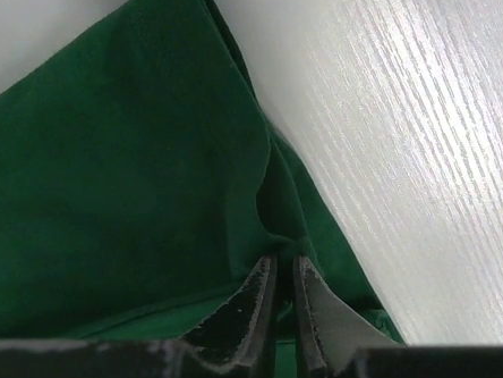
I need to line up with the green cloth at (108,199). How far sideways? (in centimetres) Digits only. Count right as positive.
-6.9
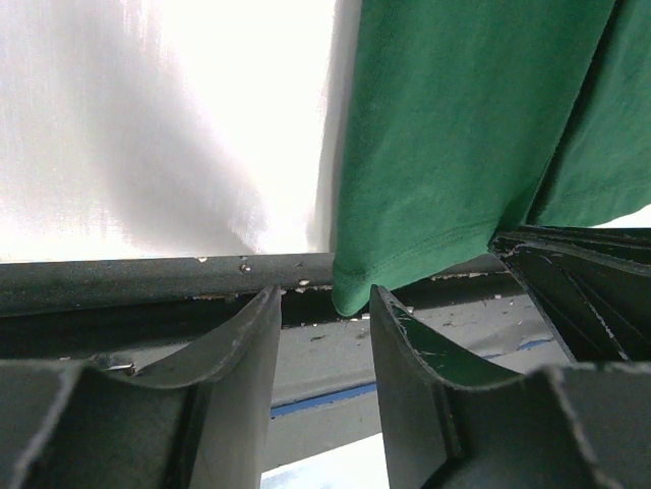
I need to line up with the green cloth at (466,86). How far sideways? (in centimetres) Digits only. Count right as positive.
5.2
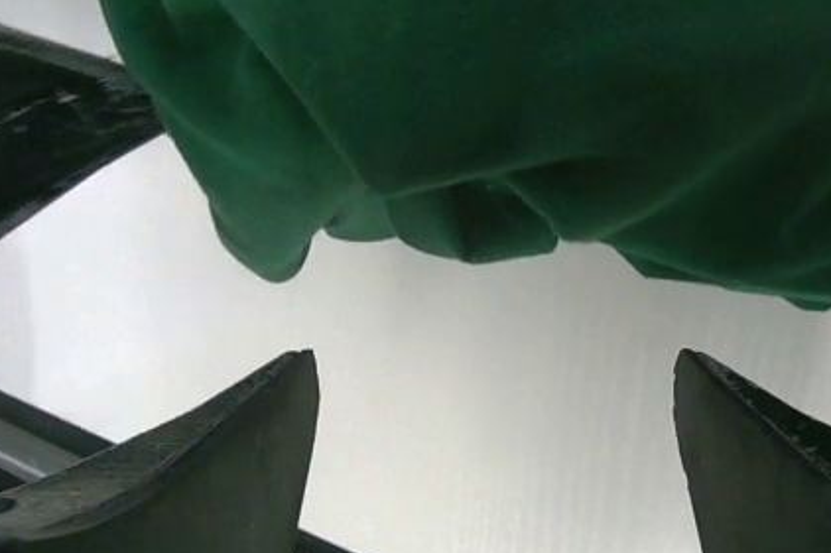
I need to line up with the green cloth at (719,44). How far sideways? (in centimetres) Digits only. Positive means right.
3.9
